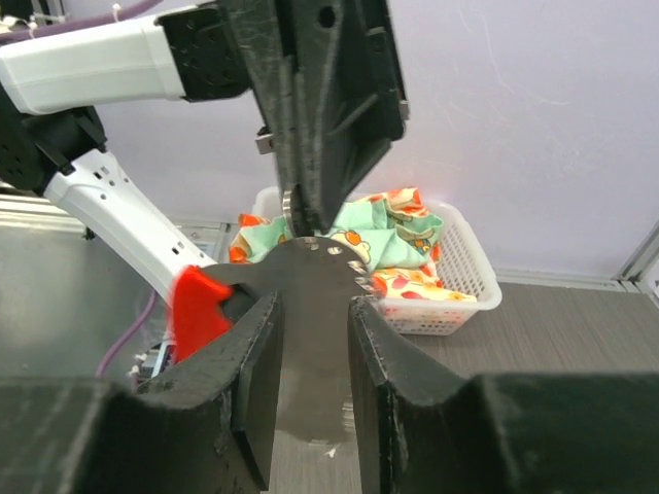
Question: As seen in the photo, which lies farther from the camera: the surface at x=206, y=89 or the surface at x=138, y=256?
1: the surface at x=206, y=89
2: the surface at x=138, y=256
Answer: 2

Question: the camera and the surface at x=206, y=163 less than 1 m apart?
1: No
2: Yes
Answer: 2

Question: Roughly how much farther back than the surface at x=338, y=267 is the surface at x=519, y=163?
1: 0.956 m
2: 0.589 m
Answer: 2

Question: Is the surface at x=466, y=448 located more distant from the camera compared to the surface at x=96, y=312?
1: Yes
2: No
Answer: 2

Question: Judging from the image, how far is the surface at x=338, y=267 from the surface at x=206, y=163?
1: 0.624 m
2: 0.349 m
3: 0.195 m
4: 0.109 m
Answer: 1

